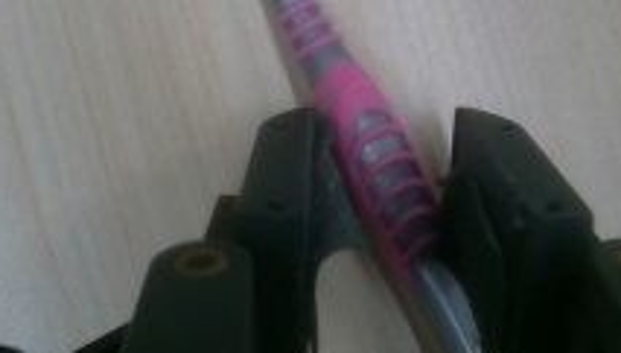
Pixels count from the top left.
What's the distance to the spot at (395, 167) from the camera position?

0.093 m

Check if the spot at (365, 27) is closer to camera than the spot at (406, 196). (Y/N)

N

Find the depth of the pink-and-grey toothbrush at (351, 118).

0.093 m

